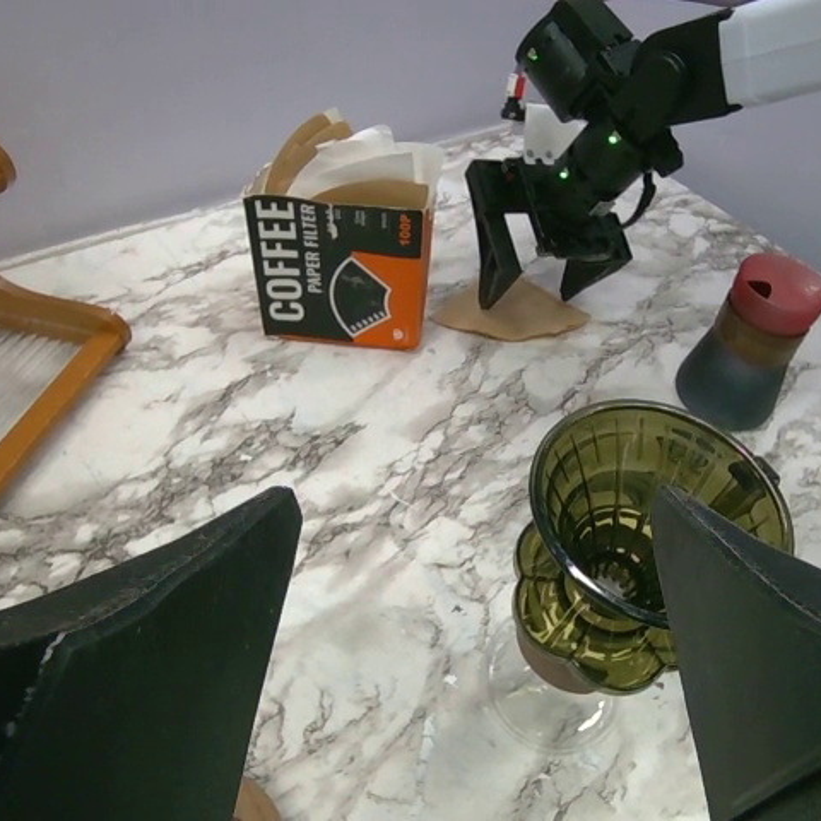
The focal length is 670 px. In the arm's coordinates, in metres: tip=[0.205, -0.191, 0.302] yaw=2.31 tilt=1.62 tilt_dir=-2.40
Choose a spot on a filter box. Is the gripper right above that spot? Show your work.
Filter box: pixel (341, 257)
Going straight down, the gripper lands at: (422, 814)
Offset right in the picture ~ -0.097 m
Offset up in the picture ~ 0.363 m
Picture right, in the arm's axes = (cos(yaw), sin(yaw)) = (cos(2.31), sin(2.31)) = (-0.674, 0.739)
Picture up, in the arm's axes = (-sin(yaw), cos(yaw)) = (-0.739, -0.674)
Move = offset right * picture right + offset up * picture up = -0.097 * (-0.674, 0.739) + 0.363 * (-0.739, -0.674) = (-0.203, -0.316) m
New position = tip + move = (0.205, -0.191) + (-0.203, -0.316) = (0.002, -0.507) m
Distance to move = sqrt((-0.203)**2 + (-0.316)**2) = 0.376 m
Lined up (within 0.02 m)? 0.376 >= 0.02, so no
